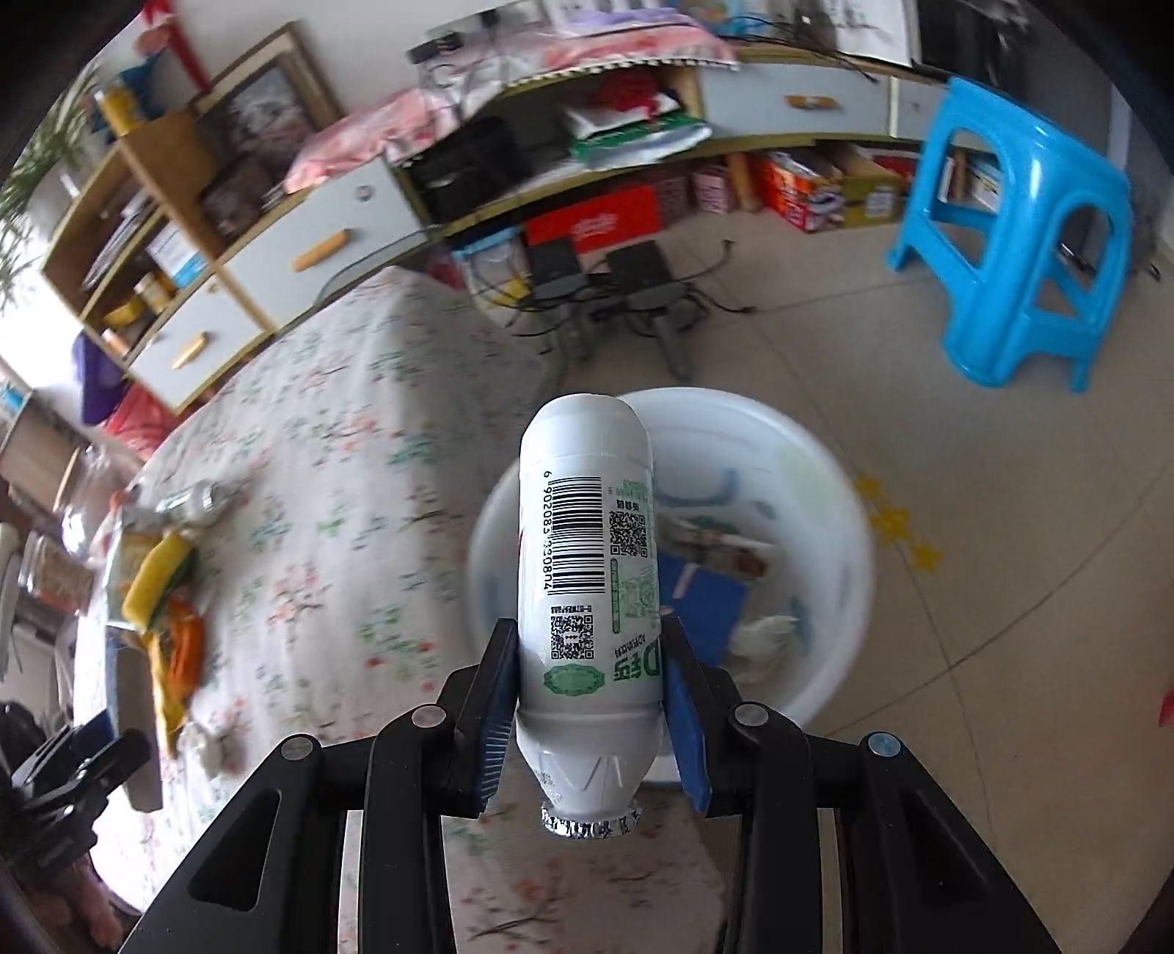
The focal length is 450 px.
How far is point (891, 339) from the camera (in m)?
0.57
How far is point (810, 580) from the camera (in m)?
0.24
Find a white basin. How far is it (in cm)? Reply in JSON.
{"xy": [830, 514], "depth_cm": 18.6}
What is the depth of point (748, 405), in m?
0.21
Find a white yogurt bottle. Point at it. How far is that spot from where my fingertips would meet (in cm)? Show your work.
Where the fingertips would meet: pixel (593, 641), depth ~ 12.9 cm
White yogurt bottle: pixel (588, 558), depth ~ 10.5 cm
Forward = object depth - fingertip depth = 10.5 - 12.9 = -2.4 cm
Right of the fingertips ~ -0.1 cm
Down from the fingertips ~ -2.7 cm
Straight-line distance = sqrt(forward**2 + right**2 + down**2) = sqrt((-2.4)**2 + (-0.1)**2 + (-2.7)**2) = 3.6 cm
